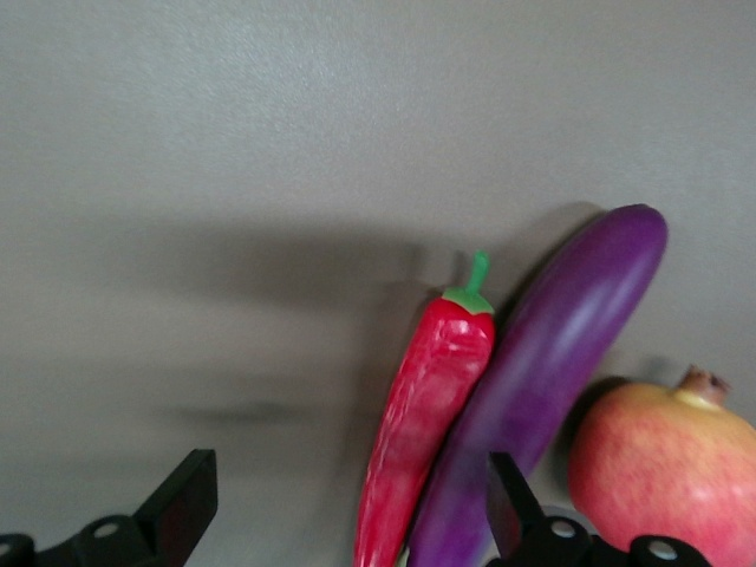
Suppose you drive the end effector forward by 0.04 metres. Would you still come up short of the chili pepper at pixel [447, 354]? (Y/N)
N
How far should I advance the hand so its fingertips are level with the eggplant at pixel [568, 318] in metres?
0.014 metres
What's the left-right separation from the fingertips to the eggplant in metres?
right: 0.081 metres
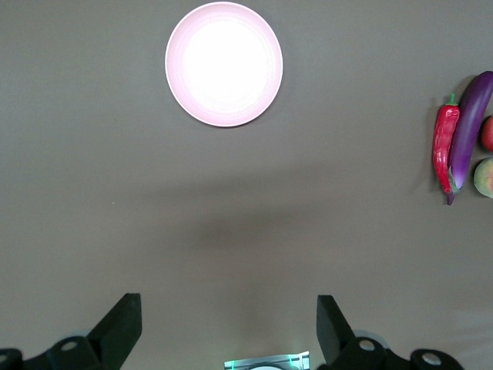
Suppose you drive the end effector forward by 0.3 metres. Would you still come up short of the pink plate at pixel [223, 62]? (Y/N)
Y
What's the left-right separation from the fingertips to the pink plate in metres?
left: 0.034 metres
